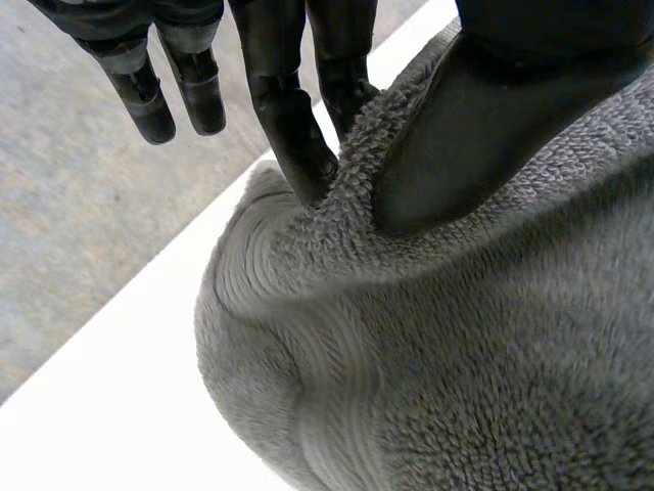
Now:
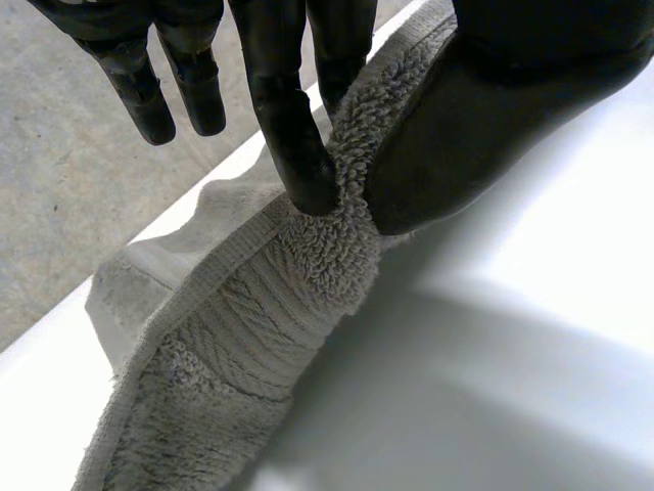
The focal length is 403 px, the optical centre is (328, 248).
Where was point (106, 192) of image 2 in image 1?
[162, 182]
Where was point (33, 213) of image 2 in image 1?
[97, 203]
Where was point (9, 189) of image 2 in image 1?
[76, 182]
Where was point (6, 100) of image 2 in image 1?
[70, 96]
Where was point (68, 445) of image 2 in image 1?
[152, 434]
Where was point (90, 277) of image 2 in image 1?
[150, 264]
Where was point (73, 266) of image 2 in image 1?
[134, 253]
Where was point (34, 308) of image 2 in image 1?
[101, 292]
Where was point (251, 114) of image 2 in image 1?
hidden
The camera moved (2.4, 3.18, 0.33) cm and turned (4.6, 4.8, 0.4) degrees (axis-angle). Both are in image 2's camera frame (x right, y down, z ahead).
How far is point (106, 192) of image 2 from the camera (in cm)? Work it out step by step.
Match in image 1: (162, 182)
Lens distortion: small
Corrected for the turn = (162, 182) rotated by (-4.6, -4.8, -0.4) degrees = (123, 214)
Parallax in y = 214 - 192 = 22 px
Pixels from centre = 214 - 248 = -34 px
Depth = (focal length * move down - pixels from centre * move ahead) / parallax = (403 * 3.18 - (-34) * 0.33) / 22 = (1281.54 - (-11.22)) / 22 = 1292.76 / 22 = 58.8 cm
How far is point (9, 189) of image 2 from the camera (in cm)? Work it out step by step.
Match in image 1: (76, 182)
Lens distortion: small
Corrected for the turn = (76, 182) rotated by (-4.6, -4.8, -0.4) degrees = (29, 214)
Parallax in y = 214 - 189 = 25 px
Pixels from centre = 214 - 248 = -34 px
Depth = (focal length * move down - pixels from centre * move ahead) / parallax = (403 * 3.18 - (-34) * 0.33) / 25 = (1281.54 - (-11.22)) / 25 = 1292.76 / 25 = 51.7 cm
